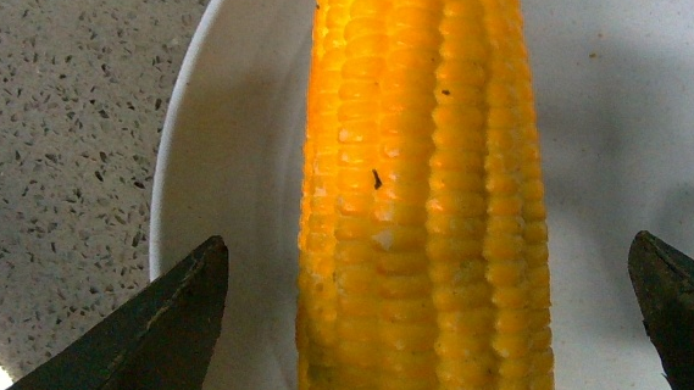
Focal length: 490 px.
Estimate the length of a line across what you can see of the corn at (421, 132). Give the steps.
Real size ≈ 3.9 cm
Opposite edges: (306, 134), (535, 131)
Apparent size = √((535 − 306)² + (134 − 131)²) = 229 px
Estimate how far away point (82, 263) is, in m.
0.120
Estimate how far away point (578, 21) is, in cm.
11.9
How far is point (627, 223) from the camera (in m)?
0.113
